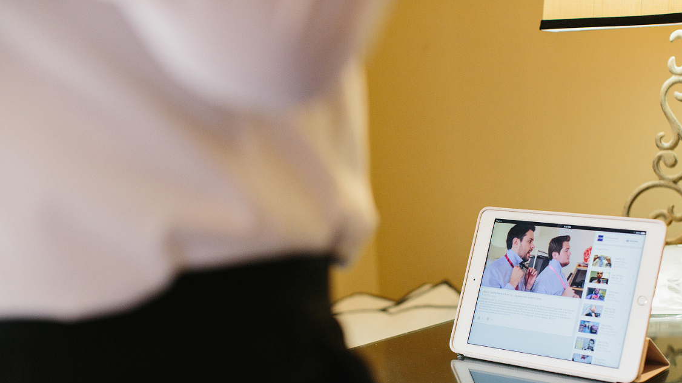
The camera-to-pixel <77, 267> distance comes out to 57.1 cm.
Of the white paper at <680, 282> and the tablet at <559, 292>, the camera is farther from the white paper.
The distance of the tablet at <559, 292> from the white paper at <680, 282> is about 32.3 cm.
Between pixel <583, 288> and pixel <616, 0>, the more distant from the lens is pixel <616, 0>.
